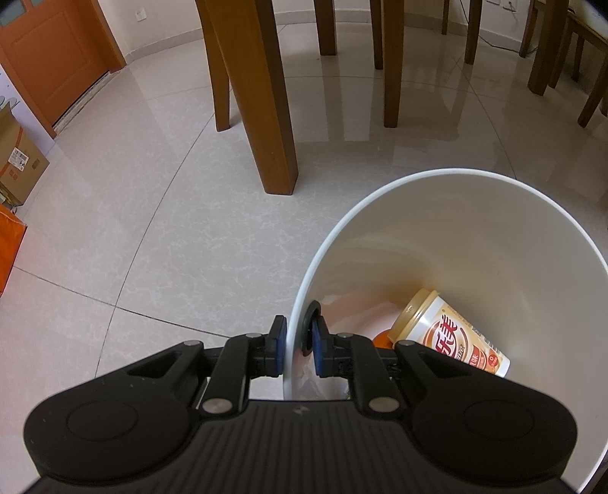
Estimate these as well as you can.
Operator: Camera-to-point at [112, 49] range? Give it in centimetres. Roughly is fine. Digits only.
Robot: 108
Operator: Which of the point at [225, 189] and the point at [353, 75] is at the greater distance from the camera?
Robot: point at [353, 75]
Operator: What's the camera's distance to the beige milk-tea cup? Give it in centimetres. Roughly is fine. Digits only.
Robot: 24
